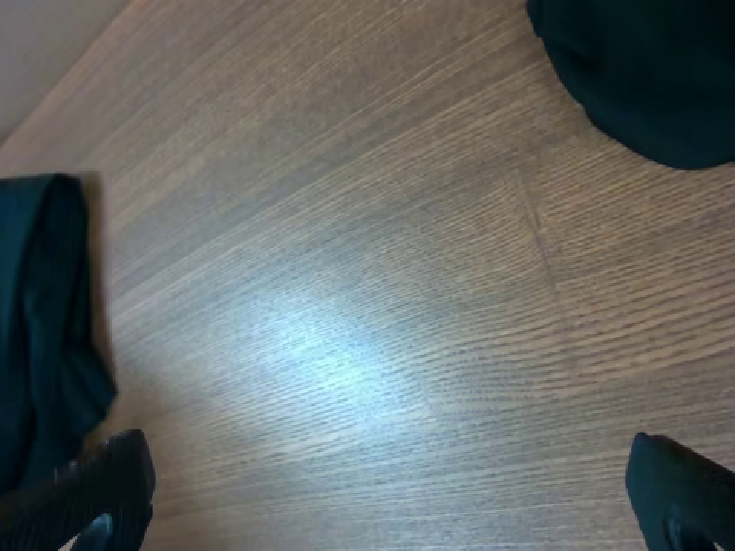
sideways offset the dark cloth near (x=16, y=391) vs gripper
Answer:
Roughly 298 mm left for the dark cloth near (x=16, y=391).
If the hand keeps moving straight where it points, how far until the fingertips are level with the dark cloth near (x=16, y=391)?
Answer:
About 233 mm, forward only.
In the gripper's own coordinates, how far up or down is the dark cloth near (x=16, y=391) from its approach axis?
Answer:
The up/down move of the end effector in its own frame that lines it up with the dark cloth near (x=16, y=391) is 168 mm down.
